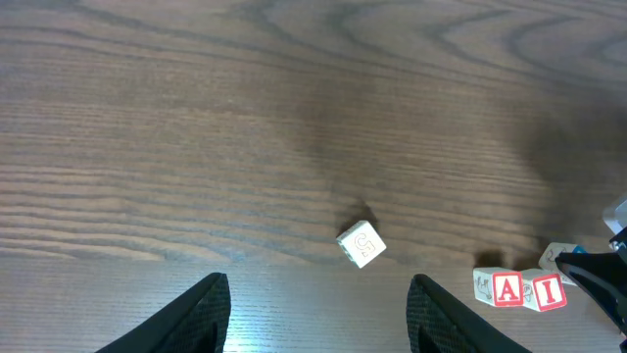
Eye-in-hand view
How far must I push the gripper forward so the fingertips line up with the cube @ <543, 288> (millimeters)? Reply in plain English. Counting only the direction the gripper points, the cube @ <543, 288> is ahead of the jaw tips by 148 mm.
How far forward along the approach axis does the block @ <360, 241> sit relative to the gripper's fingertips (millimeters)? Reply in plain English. The along-axis distance from the fingertips to the block @ <360, 241> works out to 156 mm.
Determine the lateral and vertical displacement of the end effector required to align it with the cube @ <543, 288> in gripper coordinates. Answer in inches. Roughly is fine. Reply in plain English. Aligning the claw with the cube @ <543, 288> in the tool frame takes 8 in right and 6 in down.
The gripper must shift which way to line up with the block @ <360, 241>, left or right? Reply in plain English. To bring the tool in line with the block @ <360, 241>, nudge it right.
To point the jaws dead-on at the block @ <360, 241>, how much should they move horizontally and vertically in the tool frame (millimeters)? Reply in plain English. The sideways and vertical offset from the gripper's axis to the block @ <360, 241> is 39 mm right and 102 mm down.
